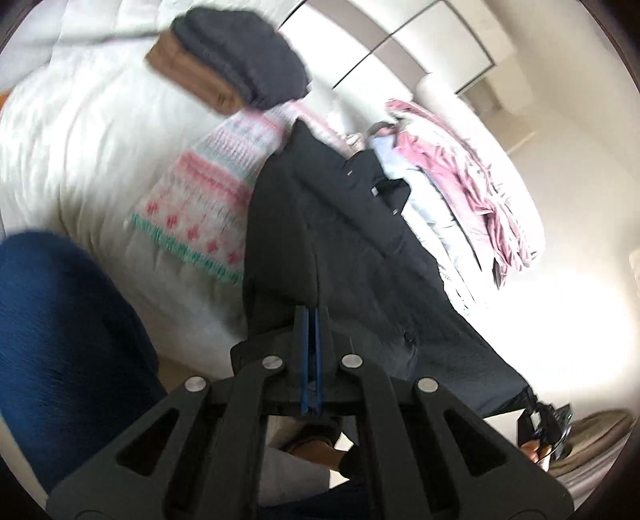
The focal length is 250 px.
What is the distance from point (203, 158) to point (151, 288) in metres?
0.204

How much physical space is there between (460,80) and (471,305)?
6.662ft

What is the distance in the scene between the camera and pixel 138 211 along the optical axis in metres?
0.226

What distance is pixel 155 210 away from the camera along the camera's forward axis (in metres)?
0.241

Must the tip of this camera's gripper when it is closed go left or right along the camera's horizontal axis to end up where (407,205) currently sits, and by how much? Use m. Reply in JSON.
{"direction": "right", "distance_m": 0.355}

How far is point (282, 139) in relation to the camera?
19.86 inches

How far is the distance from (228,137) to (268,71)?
6.13 inches

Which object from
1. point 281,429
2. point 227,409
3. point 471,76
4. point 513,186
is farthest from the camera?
point 471,76

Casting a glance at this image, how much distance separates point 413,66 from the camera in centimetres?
153.1

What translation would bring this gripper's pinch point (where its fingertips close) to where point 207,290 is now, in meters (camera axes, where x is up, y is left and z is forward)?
(-0.005, 0.119, 0.131)

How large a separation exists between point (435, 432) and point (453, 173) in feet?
2.941

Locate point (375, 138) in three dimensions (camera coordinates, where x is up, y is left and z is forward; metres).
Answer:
(0.400, -0.217, 0.760)

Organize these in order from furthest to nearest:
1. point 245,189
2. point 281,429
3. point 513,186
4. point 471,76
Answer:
1. point 471,76
2. point 513,186
3. point 281,429
4. point 245,189

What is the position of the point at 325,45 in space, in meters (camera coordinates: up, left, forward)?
(1.750, -0.113, 1.497)

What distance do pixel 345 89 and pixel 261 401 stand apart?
7.520 ft

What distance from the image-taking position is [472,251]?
2.819ft

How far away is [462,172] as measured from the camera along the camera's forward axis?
0.713 metres

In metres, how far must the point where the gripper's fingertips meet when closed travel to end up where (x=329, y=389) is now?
0.061

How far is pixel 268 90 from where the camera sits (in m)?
0.376

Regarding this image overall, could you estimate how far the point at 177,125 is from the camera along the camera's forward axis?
1.060 feet

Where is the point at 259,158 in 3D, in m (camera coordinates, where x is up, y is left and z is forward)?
(0.173, 0.095, 0.412)

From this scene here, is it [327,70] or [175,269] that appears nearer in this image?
[175,269]

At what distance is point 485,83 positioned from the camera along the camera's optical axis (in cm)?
153.2

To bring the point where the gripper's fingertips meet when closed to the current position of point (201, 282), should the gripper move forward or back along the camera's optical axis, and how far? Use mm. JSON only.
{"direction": "forward", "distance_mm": 127}

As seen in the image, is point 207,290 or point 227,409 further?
point 207,290

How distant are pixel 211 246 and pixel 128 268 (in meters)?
0.103
